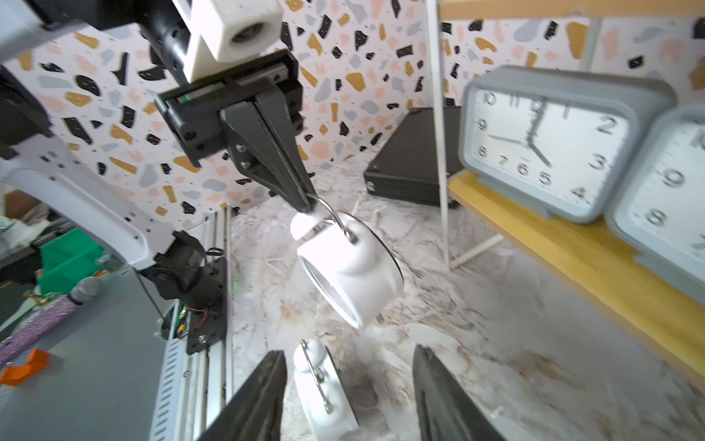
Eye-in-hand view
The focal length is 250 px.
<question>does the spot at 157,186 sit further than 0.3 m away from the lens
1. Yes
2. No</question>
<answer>1</answer>
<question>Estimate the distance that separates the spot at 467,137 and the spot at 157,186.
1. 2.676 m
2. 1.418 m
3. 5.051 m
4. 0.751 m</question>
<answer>4</answer>
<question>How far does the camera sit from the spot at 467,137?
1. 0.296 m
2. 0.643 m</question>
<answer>1</answer>
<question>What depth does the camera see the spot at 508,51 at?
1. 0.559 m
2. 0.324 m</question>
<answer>1</answer>
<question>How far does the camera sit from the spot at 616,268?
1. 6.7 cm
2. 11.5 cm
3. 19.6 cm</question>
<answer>3</answer>
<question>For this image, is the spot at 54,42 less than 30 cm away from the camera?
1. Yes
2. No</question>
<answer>2</answer>
